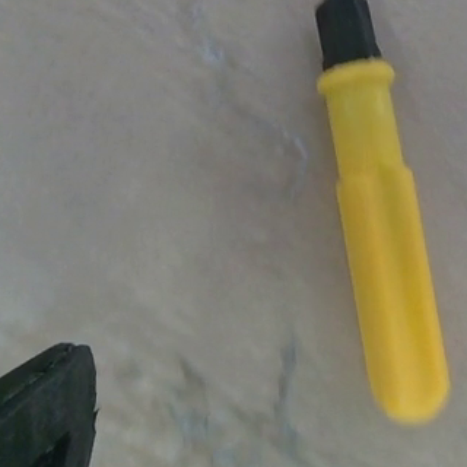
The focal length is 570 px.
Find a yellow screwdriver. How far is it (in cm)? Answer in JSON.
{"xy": [380, 210], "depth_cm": 12.4}
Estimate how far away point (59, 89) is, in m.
0.137
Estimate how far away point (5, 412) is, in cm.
7.0
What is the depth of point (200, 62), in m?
0.143
